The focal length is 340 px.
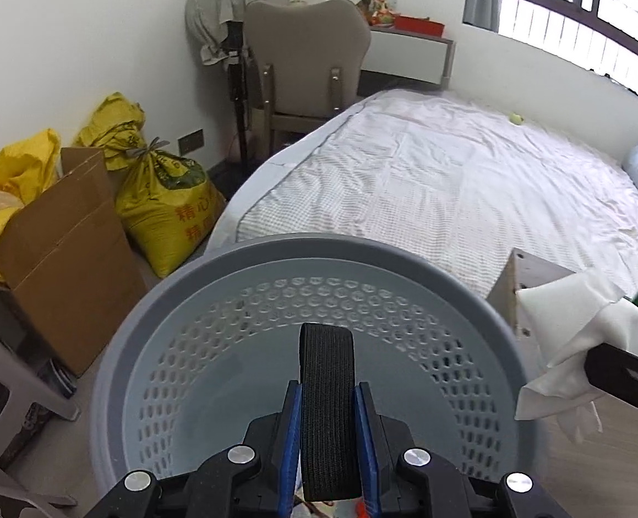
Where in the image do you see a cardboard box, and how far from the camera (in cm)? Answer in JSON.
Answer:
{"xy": [63, 251], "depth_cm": 67.6}

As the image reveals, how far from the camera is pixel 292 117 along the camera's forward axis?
4.111 ft

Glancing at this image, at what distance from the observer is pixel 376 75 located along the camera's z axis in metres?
1.292

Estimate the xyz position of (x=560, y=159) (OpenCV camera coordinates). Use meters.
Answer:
(0.809, -0.374, 0.906)

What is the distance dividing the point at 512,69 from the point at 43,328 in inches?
82.19

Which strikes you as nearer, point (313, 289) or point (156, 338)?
point (156, 338)

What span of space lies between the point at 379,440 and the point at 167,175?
3.937 ft

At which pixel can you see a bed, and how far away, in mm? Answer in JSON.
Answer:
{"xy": [464, 180], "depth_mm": 634}

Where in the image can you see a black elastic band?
[326,379]

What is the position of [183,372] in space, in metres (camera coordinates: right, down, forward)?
(-0.105, 0.084, 0.233)

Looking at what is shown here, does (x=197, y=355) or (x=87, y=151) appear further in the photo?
(x=87, y=151)

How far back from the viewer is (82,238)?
2.400ft

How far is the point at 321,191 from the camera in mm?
546

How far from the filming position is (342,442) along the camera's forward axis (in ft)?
0.340

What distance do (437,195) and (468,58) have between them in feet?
4.283

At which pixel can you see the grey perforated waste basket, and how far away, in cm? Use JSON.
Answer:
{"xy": [217, 292], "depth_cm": 24.4}

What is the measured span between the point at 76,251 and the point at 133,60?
2.497 feet

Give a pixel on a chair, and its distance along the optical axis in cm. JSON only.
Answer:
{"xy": [305, 60], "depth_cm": 106.9}

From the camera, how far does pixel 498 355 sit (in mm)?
197

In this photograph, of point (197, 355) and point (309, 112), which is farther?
point (309, 112)

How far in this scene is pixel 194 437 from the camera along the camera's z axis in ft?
0.798

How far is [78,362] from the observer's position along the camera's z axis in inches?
31.18
